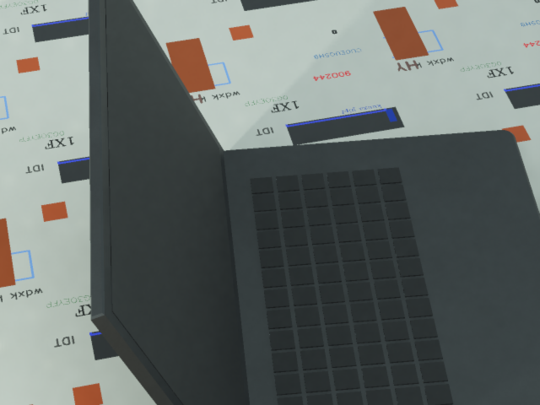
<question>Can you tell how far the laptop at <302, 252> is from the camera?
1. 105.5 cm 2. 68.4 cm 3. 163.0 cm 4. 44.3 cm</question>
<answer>1. 105.5 cm</answer>
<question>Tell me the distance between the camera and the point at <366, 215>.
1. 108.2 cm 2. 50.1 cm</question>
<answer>1. 108.2 cm</answer>
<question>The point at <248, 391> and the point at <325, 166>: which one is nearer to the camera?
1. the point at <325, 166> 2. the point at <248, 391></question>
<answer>2. the point at <248, 391></answer>
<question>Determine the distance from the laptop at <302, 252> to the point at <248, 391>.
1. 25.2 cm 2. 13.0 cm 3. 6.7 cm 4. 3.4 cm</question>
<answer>2. 13.0 cm</answer>
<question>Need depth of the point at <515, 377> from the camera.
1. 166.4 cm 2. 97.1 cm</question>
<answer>2. 97.1 cm</answer>
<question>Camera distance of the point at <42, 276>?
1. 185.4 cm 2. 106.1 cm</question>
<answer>2. 106.1 cm</answer>
